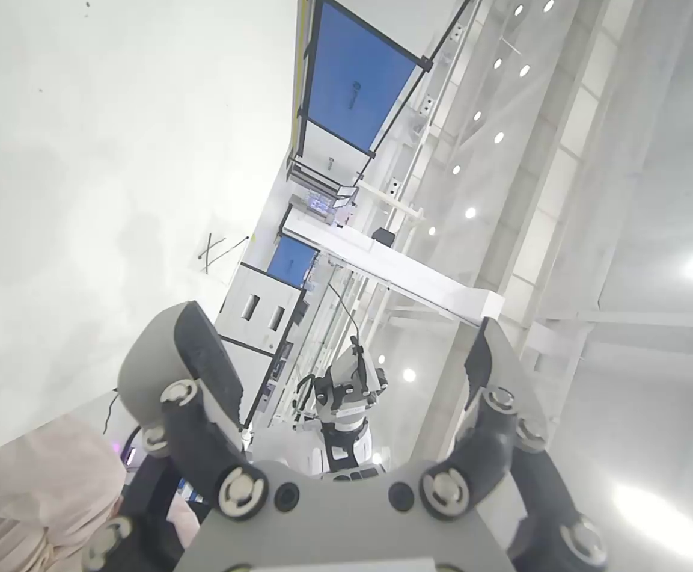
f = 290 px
Question: What's the straight distance from the spot at pixel 574,243 over to the spot at pixel 495,177?
a: 0.74 m
b: 1.50 m
Answer: b

Question: Please compute the straight-line distance between the spot at pixel 613,424 and the spot at pixel 372,50.
a: 4.08 m
b: 2.88 m
Answer: a

Question: Has the spot at pixel 376,248 got more than 6.5 m of space between it and the camera?
a: Yes
b: No
Answer: b

